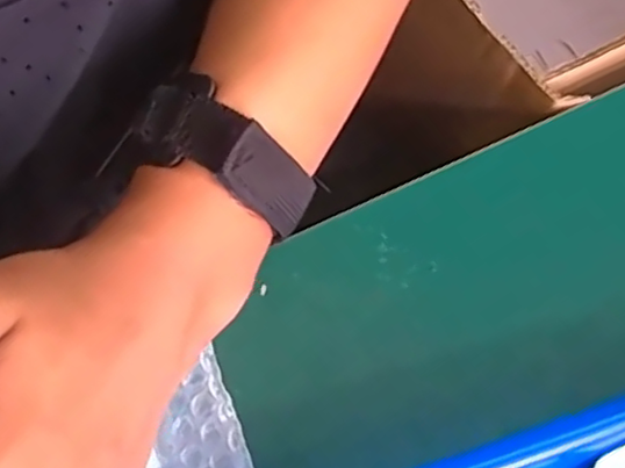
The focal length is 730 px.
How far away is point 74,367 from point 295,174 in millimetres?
101

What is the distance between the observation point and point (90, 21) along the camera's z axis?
0.822 ft

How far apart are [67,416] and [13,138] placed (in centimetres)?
13.2

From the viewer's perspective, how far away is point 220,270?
0.24 m

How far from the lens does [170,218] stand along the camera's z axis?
0.23 m

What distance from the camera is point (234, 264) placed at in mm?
241

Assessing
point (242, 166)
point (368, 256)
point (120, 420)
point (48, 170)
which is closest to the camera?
point (120, 420)

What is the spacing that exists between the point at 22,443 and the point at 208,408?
131mm

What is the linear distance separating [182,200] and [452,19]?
235mm

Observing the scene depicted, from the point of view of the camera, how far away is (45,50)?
25.1 cm

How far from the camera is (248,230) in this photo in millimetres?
242

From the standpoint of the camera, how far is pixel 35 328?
181 millimetres

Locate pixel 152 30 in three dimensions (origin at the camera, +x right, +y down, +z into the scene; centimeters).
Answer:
(-6.4, -8.2, 28.8)

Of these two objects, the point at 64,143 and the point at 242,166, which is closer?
the point at 242,166

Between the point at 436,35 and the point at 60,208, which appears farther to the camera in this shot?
the point at 436,35

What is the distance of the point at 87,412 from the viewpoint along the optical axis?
183 millimetres

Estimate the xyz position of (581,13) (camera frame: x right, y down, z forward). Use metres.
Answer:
(0.278, -0.231, 0.784)

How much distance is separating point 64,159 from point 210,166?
3.31 inches

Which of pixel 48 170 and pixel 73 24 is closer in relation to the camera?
pixel 73 24

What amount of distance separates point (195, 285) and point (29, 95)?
0.10 metres

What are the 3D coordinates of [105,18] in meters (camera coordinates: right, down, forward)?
(-0.074, -0.077, 0.253)

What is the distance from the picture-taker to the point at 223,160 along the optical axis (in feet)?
0.75

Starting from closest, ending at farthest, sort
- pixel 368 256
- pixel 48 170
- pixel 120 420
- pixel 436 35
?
pixel 120 420 < pixel 48 170 < pixel 368 256 < pixel 436 35
